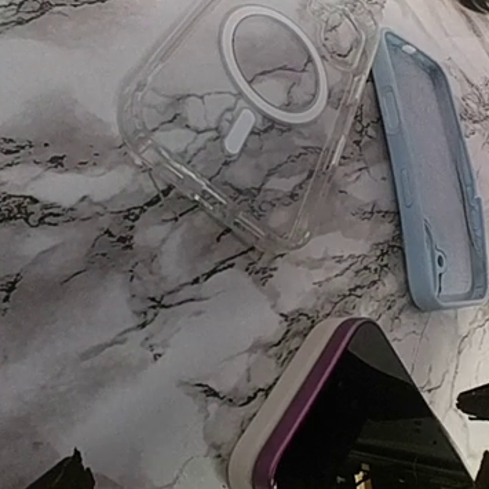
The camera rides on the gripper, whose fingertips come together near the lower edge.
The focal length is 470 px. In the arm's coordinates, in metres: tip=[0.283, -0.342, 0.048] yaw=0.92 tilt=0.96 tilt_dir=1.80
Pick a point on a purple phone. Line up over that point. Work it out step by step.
Purple phone: pixel (345, 458)
Spot straight below the gripper: (189, 460)
Offset right in the picture ≈ 0.044 m
Offset up in the picture ≈ -0.002 m
Picture right, in the arm's axes = (cos(yaw), sin(yaw)) = (cos(0.92), sin(0.92)) = (0.606, 0.796)
Picture up, in the arm's axes = (-sin(yaw), cos(yaw)) = (-0.796, 0.606)
Move = offset right × picture right + offset up × picture up = 0.044 × (0.606, 0.796) + (-0.002) × (-0.796, 0.606) = (0.028, 0.034) m
New position = tip + move = (0.283, -0.342) + (0.028, 0.034) = (0.311, -0.308) m
Distance to move = √(0.028² + 0.034²) = 0.044 m
Lined up before the move (within 0.02 m)? 0.044 ≥ 0.02, so no
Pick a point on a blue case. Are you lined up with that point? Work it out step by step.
Blue case: pixel (440, 203)
Spot straight below the gripper: (189, 460)
Offset right in the picture ≈ 0.146 m
Offset up in the picture ≈ 0.110 m
Picture right, in the arm's axes = (cos(yaw), sin(yaw)) = (cos(0.92), sin(0.92)) = (0.606, 0.796)
Picture up, in the arm's axes = (-sin(yaw), cos(yaw)) = (-0.796, 0.606)
Move = offset right × picture right + offset up × picture up = 0.146 × (0.606, 0.796) + 0.110 × (-0.796, 0.606) = (0.001, 0.183) m
New position = tip + move = (0.283, -0.342) + (0.001, 0.183) = (0.284, -0.159) m
Distance to move = √(0.001² + 0.183²) = 0.183 m
Lined up (within 0.02 m)? 0.183 ≥ 0.02, so no
